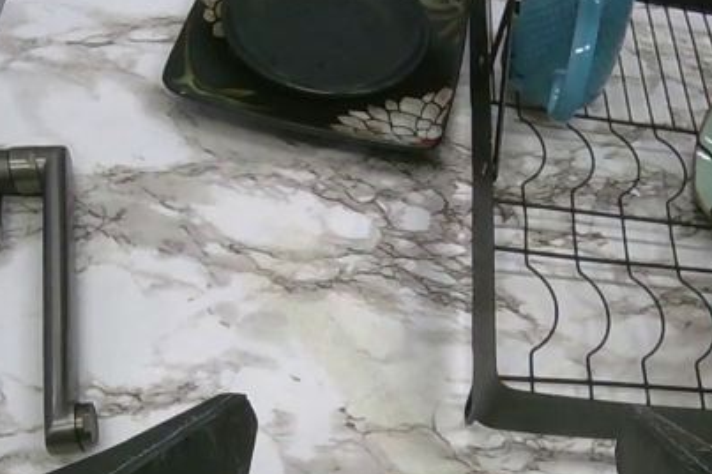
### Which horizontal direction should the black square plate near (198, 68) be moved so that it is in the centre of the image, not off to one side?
right

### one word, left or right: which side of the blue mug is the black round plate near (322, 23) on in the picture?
left

